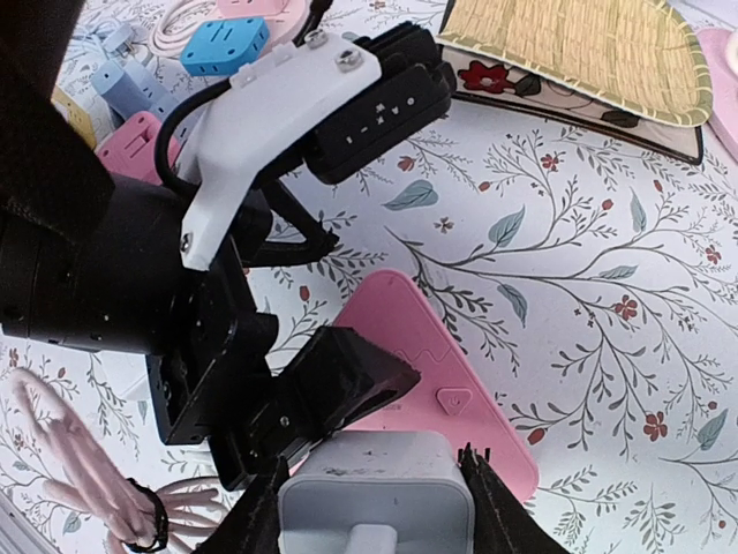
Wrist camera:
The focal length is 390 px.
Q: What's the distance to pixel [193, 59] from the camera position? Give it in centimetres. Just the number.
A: 24.9
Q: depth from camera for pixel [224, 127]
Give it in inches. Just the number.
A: 3.8
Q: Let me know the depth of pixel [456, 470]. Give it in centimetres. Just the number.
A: 7.9
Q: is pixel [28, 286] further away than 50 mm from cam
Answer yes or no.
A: yes
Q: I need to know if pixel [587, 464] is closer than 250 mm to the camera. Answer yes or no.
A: yes
